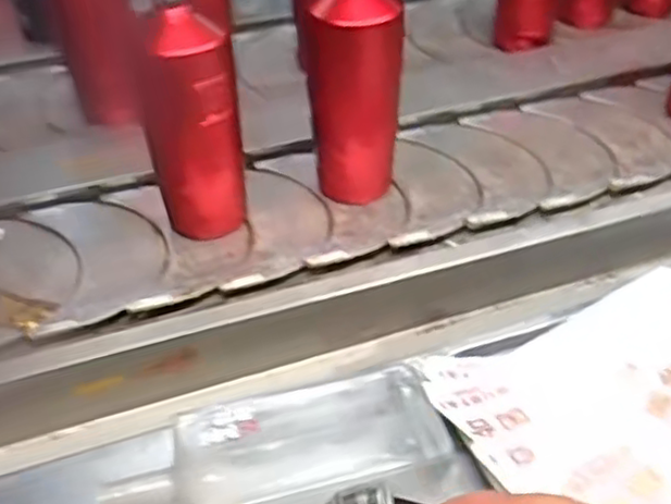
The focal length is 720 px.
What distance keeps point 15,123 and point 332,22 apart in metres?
0.419

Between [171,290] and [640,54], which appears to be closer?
[171,290]

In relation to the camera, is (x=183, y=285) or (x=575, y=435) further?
(x=183, y=285)

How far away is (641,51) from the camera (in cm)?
83.5

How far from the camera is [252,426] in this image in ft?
1.497

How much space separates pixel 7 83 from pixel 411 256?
54.3 centimetres

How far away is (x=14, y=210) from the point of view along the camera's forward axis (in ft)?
2.245

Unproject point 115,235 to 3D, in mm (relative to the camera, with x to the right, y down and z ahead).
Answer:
(-196, -13, 649)

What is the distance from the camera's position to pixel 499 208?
2.153 ft

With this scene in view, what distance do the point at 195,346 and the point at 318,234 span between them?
0.149m

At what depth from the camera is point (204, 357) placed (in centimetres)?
57.5

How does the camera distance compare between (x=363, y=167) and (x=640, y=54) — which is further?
(x=640, y=54)

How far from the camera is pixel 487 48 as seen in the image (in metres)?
0.906

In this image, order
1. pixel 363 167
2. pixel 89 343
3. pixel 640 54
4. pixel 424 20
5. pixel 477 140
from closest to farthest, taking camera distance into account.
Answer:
pixel 89 343, pixel 363 167, pixel 477 140, pixel 640 54, pixel 424 20

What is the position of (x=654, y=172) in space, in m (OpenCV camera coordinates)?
(0.301, -0.074, 0.693)

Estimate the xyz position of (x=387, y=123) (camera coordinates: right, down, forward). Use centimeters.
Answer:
(4.5, -11.0, 64.3)

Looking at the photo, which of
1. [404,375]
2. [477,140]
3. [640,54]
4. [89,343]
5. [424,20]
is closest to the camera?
[404,375]

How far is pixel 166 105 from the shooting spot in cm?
56.7

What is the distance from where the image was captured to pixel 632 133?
0.755 meters

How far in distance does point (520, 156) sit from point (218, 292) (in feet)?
1.104

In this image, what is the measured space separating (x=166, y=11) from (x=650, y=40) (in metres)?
0.564

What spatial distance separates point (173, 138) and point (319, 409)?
0.834 ft

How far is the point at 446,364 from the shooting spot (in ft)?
1.761
